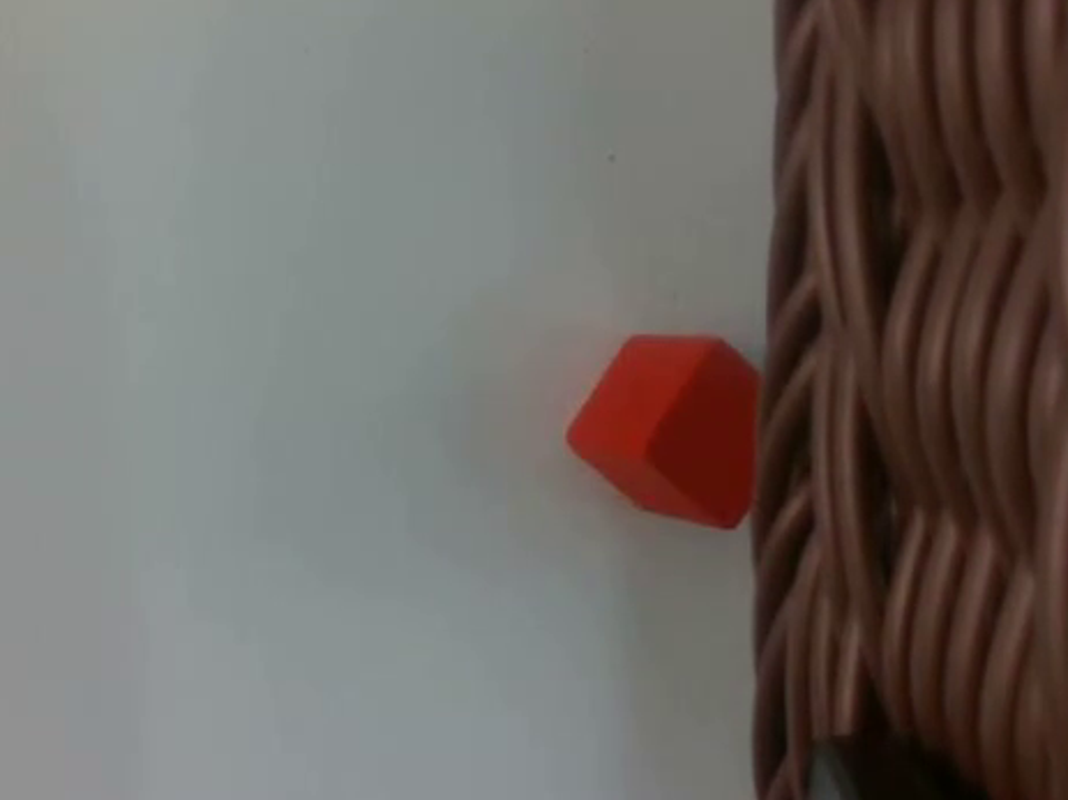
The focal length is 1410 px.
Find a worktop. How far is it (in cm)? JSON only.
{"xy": [123, 448], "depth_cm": 27.4}
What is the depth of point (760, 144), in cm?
33.4
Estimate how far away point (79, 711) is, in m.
0.273
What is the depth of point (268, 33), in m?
0.282
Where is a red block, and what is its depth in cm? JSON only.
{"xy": [667, 429], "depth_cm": 29.5}
